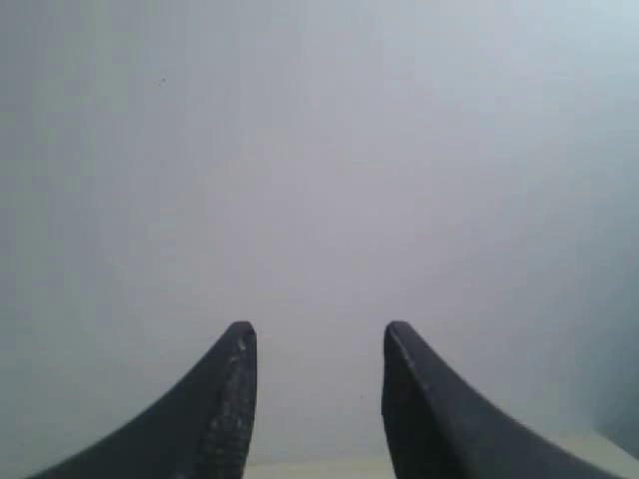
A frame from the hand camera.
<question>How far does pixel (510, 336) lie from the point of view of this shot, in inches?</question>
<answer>The depth is 26.5 in.</answer>
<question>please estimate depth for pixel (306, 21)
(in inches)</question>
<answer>About 23.7 in from the camera.</answer>
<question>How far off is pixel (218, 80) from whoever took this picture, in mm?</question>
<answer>Somewhere near 597 mm.</answer>
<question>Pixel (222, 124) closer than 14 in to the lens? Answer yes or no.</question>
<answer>No</answer>
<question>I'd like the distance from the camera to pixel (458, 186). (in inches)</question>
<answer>Roughly 25.8 in.</answer>
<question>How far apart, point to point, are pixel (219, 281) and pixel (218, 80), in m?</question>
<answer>0.258 m</answer>
